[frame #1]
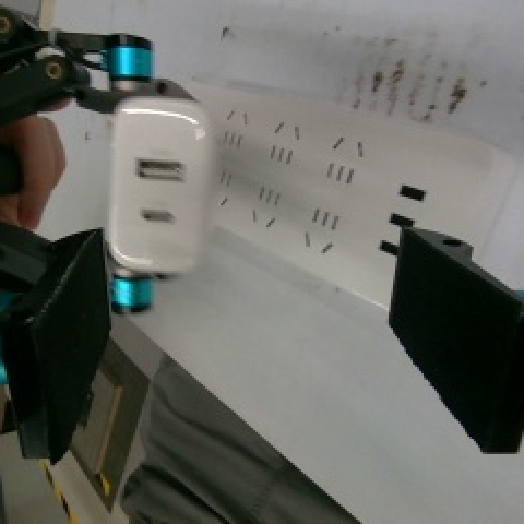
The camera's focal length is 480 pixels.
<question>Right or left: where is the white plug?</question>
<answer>left</answer>
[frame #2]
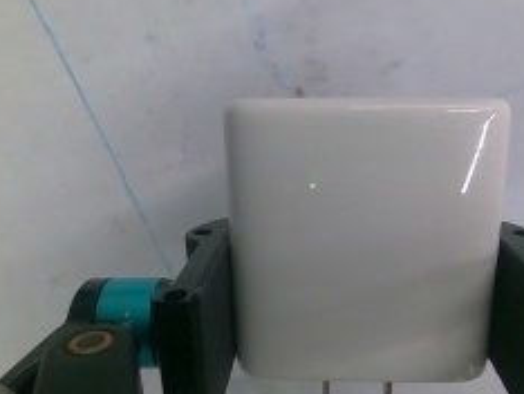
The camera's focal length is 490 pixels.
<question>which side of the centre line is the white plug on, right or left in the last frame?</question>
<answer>right</answer>
